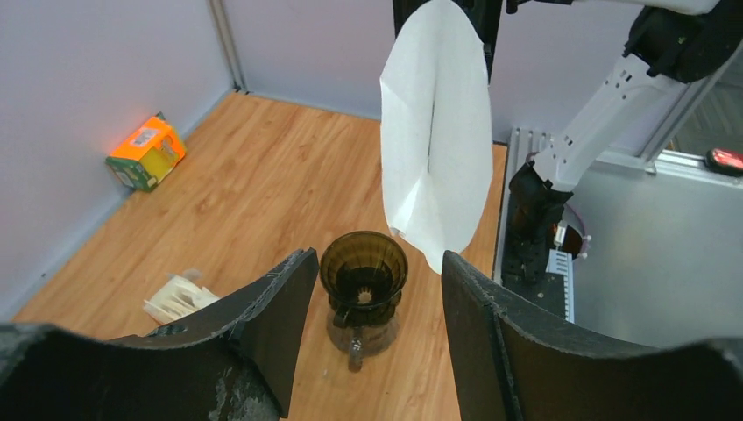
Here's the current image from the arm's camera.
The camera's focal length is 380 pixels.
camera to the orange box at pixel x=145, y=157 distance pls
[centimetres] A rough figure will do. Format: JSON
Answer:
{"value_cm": 72}
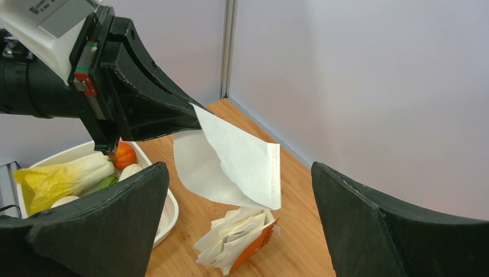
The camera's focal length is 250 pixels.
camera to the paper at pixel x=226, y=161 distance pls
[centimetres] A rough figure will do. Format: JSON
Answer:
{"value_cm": 20}
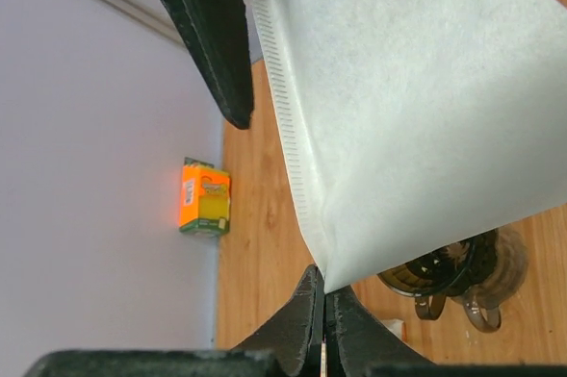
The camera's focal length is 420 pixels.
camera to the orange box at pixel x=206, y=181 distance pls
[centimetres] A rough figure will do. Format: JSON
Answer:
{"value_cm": 81}
